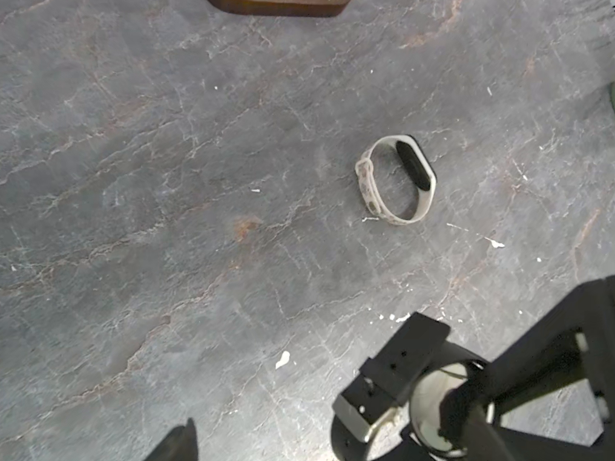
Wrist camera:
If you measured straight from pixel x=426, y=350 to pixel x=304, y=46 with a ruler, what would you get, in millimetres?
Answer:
244 mm
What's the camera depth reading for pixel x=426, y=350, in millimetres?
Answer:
160 mm
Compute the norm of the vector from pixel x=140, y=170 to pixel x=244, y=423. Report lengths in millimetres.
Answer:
153 mm
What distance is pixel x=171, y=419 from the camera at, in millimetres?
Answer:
231 mm
